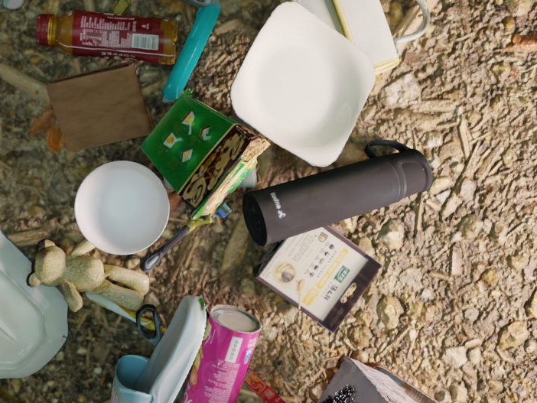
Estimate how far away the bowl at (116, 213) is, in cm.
90.3
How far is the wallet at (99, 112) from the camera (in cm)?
89.9
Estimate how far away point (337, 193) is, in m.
0.860
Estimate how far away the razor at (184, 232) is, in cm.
93.1
